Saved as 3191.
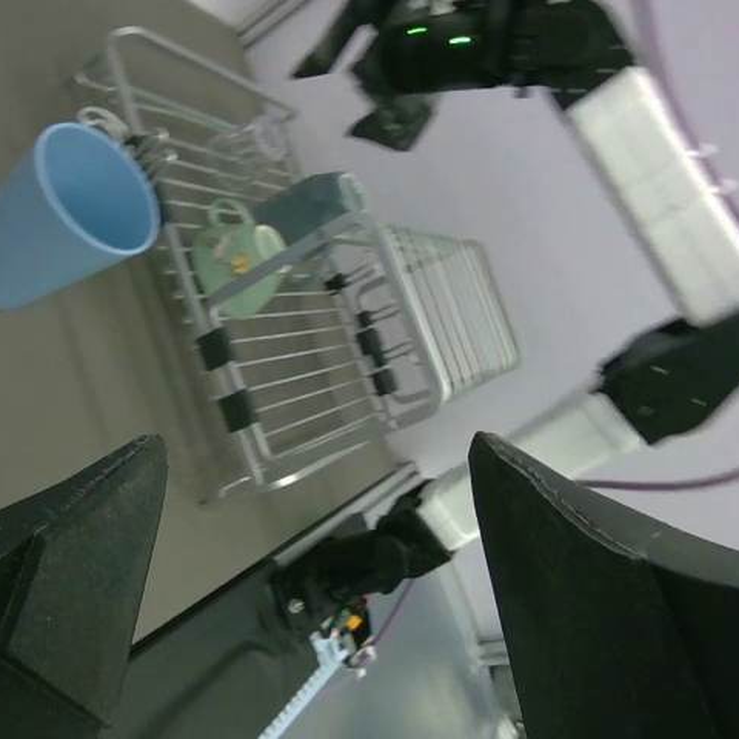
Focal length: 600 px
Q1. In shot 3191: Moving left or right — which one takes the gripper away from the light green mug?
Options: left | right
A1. right

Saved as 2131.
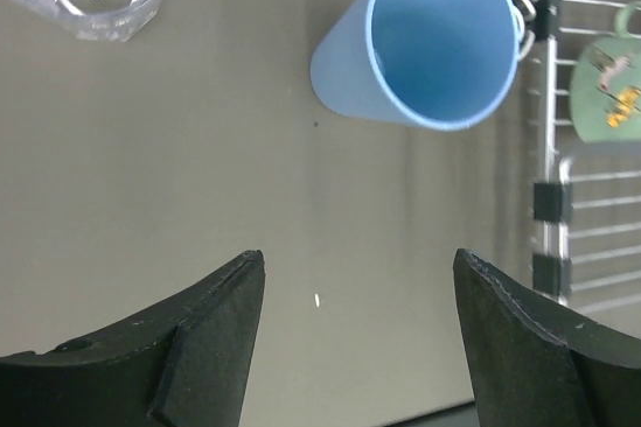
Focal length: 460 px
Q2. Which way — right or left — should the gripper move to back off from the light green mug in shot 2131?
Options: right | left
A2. left

